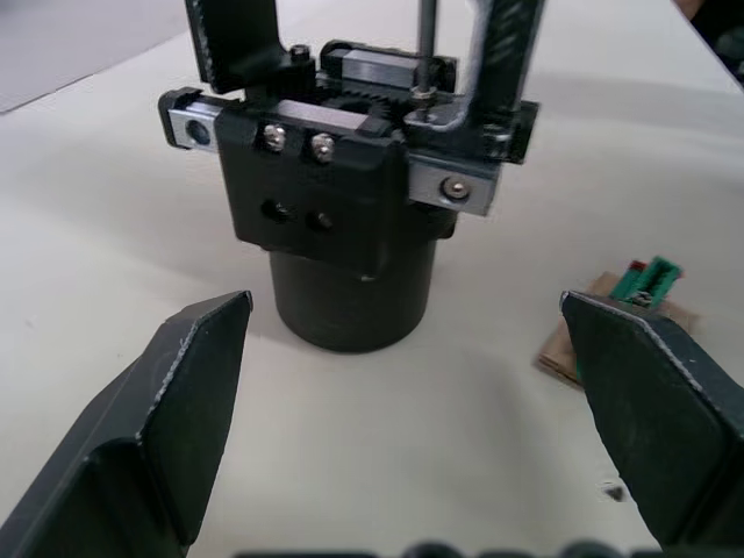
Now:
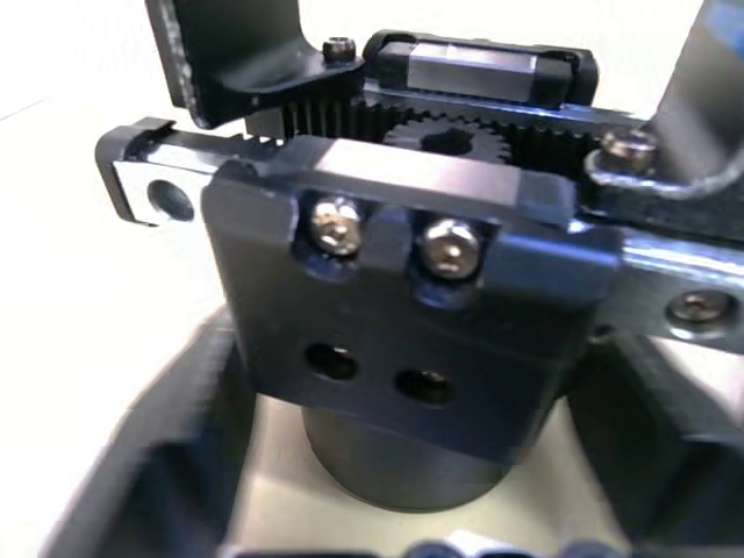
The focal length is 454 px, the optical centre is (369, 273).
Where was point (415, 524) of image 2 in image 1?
[342, 364]
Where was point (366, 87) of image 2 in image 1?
[317, 76]
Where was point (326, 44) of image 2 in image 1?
[292, 49]
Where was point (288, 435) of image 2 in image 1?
[263, 311]
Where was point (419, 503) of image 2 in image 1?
[345, 350]
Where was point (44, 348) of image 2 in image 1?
[94, 254]
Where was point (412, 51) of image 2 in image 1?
[346, 55]
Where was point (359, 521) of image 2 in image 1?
[306, 360]
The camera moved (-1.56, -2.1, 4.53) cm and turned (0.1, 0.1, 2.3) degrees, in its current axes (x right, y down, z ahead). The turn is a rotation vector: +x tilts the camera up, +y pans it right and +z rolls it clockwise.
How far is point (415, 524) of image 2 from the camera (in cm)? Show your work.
In image 1: (342, 364)
Lens distortion: small
With the camera's turn undone = (342, 364) rotated by (-0.1, -0.1, -2.3) degrees = (345, 366)
Disparity in y = 366 - 524 = -158 px
Pixels from centre = 366 - 273 = 93 px
Depth = (focal length * move down - pixels from centre * move ahead) / disparity = (454 * (-2.1) - 93 * 4.53) / (-158) = (-953.4 - 421.29) / (-158) = -1374.69 / (-158) = 8.7 cm
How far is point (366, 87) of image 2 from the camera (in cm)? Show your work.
In image 1: (317, 76)
Lens distortion: small
With the camera's turn undone = (317, 76) rotated by (-0.1, -0.1, -2.3) degrees = (308, 79)
Disparity in x = 308 - 366 = -58 px
Pixels from centre = 308 - 369 = -61 px
Depth = (focal length * move right - pixels from centre * move ahead) / disparity = (454 * (-1.56) - (-61) * 4.53) / (-58) = (-708.24 - (-276.33)) / (-58) = -431.91 / (-58) = 7.4 cm
